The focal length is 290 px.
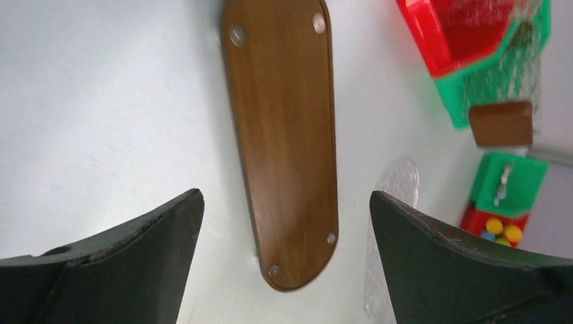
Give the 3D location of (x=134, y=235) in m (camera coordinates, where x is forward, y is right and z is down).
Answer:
(0.090, -0.048, 0.023)

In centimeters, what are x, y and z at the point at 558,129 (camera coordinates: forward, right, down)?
(71.7, 67.1, -8.3)

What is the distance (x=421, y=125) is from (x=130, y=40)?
38.5 centimetres

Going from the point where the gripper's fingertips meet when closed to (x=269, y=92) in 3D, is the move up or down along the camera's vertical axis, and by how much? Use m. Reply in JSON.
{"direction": "up", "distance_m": 0.074}

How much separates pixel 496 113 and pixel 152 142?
366 mm

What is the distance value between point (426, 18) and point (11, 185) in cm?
37.9

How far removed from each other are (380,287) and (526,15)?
0.434m

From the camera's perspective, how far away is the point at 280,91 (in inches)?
9.24

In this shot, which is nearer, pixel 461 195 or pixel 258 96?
pixel 258 96

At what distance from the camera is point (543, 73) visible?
0.604 m

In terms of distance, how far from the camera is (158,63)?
0.661 feet

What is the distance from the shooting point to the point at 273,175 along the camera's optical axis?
25.4 centimetres

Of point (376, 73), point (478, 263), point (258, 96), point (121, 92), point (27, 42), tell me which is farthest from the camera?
point (376, 73)

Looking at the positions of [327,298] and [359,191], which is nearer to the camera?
[359,191]

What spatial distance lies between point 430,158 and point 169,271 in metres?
0.461

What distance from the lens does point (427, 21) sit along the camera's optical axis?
12.18 inches

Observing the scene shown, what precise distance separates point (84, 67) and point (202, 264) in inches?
7.26

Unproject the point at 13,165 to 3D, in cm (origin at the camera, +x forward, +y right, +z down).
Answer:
(17.1, -16.3, 0.2)

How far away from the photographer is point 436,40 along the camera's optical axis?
12.88 inches

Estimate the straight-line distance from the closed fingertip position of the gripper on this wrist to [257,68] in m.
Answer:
0.115

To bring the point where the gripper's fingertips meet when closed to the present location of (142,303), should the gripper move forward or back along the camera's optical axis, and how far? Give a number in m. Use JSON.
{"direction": "back", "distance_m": 0.059}

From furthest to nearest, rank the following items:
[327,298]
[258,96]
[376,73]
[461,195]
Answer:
[461,195] > [327,298] > [376,73] > [258,96]

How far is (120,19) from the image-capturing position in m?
0.182

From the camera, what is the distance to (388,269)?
12.4 cm

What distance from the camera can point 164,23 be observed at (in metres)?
0.197

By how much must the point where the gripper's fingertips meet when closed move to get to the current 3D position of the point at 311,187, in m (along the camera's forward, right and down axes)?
(0.138, 0.025, 0.006)

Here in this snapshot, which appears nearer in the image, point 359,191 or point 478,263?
point 478,263
